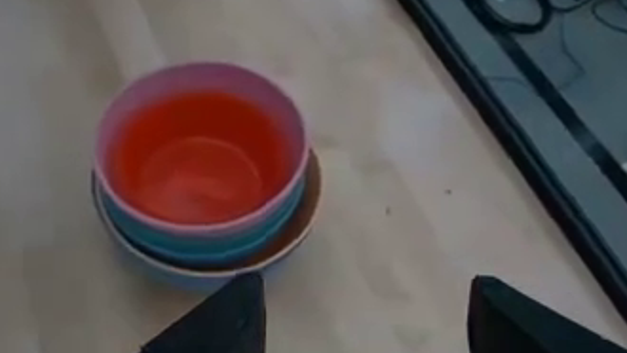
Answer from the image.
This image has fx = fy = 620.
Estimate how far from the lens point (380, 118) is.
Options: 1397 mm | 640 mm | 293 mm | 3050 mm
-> 640 mm
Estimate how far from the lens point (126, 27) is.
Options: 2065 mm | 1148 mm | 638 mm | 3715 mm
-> 638 mm
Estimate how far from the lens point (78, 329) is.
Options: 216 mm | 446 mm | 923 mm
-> 446 mm
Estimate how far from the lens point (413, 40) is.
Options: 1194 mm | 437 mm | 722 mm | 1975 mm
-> 722 mm
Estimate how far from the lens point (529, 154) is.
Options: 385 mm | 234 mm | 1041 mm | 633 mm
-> 633 mm
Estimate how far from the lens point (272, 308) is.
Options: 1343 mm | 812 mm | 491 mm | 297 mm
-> 491 mm
